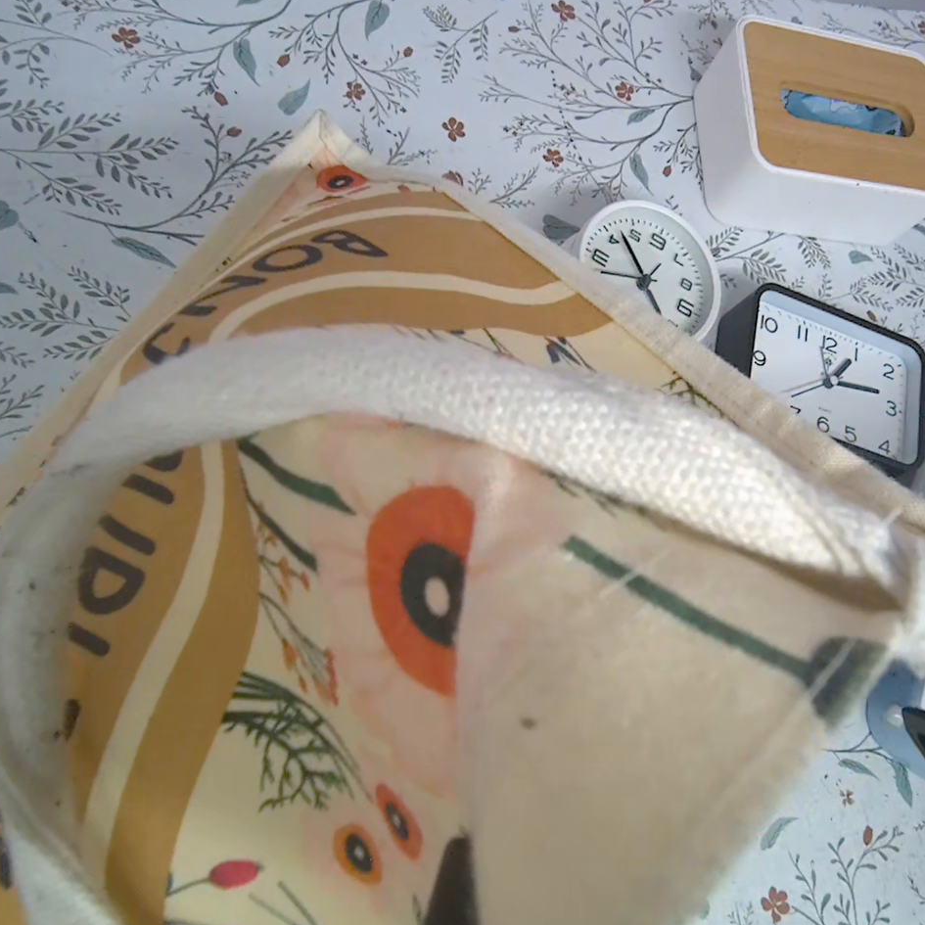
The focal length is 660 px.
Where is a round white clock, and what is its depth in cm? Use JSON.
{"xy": [638, 240], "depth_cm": 42.7}
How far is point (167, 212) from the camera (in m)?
0.39
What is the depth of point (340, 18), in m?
0.45
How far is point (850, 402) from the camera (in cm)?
45.9
